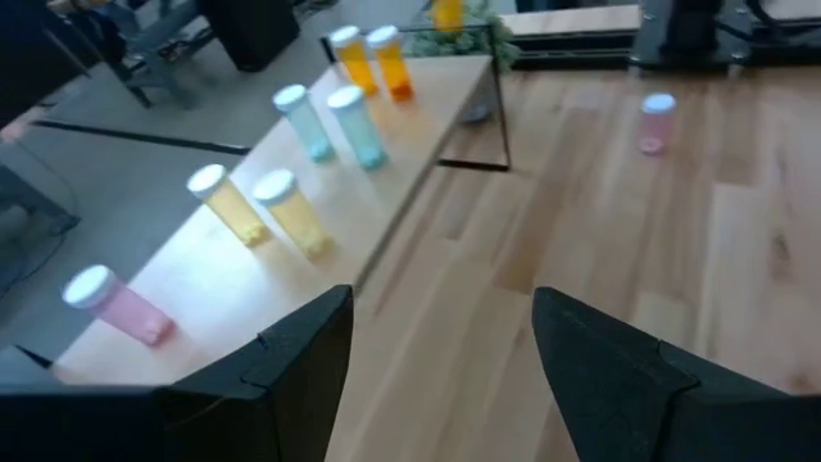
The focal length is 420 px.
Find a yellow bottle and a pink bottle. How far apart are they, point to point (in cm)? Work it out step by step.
Yellow bottle: at (382, 39), depth ≈ 35.1 cm
Pink bottle: at (95, 293), depth ≈ 24.0 cm
Gap across the image ≈ 25.6 cm
Depth gap = 35.1 − 24.0 = 11.1 cm
Total distance = √(gap across the image² + depth gap²) = √(25.6² + 11.1²) = 27.9 cm
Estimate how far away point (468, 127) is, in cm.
57.9
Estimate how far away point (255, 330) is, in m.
0.266
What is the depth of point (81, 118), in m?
3.543
